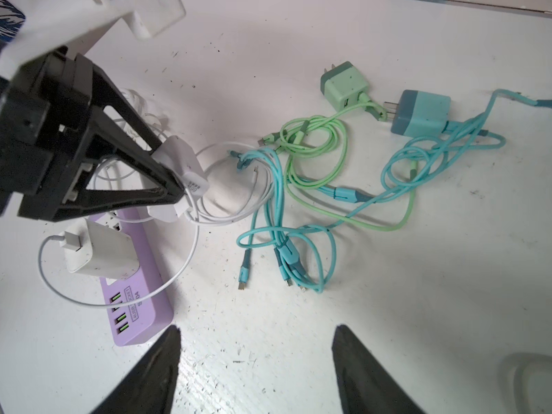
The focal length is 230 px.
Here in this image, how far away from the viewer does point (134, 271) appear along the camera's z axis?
0.23 m

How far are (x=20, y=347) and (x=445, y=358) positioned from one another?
1.489ft

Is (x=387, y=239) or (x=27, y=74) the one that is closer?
(x=27, y=74)

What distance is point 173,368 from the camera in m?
0.08

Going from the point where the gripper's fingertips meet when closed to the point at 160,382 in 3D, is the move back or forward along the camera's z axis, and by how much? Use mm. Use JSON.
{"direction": "back", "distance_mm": 21}

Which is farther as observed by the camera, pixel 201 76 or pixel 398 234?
pixel 201 76

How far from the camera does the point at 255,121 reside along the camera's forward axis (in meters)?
0.32

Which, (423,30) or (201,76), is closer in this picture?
(423,30)

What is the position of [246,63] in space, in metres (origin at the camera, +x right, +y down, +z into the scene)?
(-0.049, -0.215, 0.365)

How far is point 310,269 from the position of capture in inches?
9.49

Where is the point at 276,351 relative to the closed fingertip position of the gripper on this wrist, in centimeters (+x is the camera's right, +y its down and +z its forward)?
(0.8, 7.7, 12.6)

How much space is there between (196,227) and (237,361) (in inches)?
5.26

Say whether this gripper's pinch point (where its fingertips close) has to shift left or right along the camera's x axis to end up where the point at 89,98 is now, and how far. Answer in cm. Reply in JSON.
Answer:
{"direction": "left", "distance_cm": 9.3}

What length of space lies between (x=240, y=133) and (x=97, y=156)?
21.8 centimetres

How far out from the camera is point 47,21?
3.71 inches

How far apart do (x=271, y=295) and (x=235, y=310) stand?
41mm

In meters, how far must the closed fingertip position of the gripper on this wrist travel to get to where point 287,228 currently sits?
0.15

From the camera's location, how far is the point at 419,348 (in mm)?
206

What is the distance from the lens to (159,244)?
279mm

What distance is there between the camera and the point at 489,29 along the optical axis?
1.015ft

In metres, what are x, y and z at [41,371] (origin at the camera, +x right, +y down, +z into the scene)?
(-0.269, 0.177, 0.247)

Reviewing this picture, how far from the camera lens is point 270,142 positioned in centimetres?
30.2

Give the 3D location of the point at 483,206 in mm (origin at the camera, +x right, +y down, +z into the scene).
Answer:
(196, -1, 238)

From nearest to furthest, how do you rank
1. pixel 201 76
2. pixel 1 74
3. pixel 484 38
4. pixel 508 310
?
pixel 1 74, pixel 508 310, pixel 484 38, pixel 201 76

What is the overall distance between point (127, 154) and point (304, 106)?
0.804 feet

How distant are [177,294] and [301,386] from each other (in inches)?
5.93

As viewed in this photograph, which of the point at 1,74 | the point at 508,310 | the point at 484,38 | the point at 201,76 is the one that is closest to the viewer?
the point at 1,74
